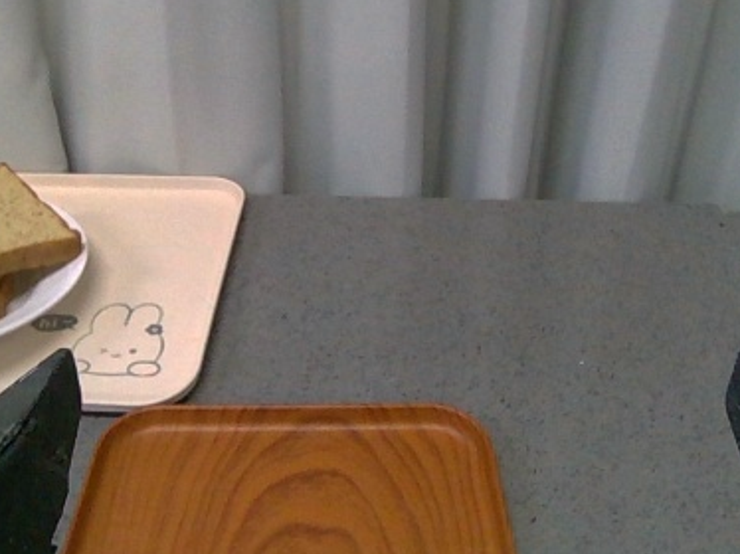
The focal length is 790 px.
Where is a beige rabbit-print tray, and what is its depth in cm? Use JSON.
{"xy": [135, 319], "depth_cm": 53.7}
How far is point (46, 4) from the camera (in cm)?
61.6
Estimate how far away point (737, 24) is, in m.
0.622
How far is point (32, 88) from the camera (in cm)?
63.2
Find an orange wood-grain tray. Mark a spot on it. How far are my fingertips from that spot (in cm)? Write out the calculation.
Where the fingertips would meet: at (384, 368), depth ≈ 10.0 cm
Orange wood-grain tray: at (240, 529), depth ≈ 39.7 cm
Ahead = object depth - fingertip depth = 39.7 - 10.0 = 29.7 cm
Right of the fingertips ≈ -5.0 cm
Down from the fingertips ≈ 14.8 cm
Total distance = sqrt(ahead^2 + right^2 + down^2) = sqrt(29.7^2 + (-5.0)^2 + 14.8^2) = 33.6 cm
